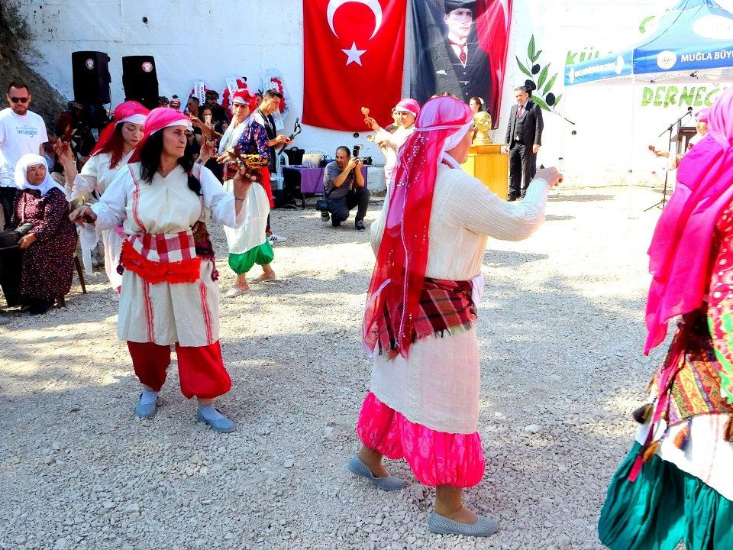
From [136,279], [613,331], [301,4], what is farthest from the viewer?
[301,4]

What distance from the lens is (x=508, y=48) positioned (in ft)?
42.5

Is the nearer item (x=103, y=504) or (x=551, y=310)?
(x=103, y=504)

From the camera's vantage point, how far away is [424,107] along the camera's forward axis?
2.58 m

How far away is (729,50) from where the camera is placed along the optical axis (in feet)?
28.8

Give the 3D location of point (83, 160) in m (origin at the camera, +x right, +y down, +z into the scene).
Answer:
(-3.62, -1.47, 8.74)

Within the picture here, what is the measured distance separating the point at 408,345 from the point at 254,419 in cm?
157

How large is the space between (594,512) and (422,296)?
49.2 inches

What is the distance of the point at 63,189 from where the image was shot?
6631 mm

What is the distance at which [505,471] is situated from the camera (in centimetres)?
319

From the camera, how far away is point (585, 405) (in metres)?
3.90

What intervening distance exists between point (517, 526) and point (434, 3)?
11689 mm

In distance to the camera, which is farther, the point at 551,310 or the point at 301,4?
the point at 301,4

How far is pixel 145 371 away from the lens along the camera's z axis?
3.80m

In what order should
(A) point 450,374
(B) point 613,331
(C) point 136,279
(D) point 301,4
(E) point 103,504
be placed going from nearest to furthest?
(A) point 450,374 < (E) point 103,504 < (C) point 136,279 < (B) point 613,331 < (D) point 301,4

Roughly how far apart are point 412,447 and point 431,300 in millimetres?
574

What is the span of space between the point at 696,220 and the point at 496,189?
857 cm

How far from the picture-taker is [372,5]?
12812mm

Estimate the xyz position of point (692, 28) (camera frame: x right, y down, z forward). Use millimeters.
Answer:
(4384, -3314, 9152)

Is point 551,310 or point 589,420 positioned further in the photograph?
point 551,310

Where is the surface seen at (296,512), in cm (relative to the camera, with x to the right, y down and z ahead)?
(-30, 102, 293)

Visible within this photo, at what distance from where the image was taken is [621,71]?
9196 millimetres

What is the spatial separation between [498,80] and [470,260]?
11.3m
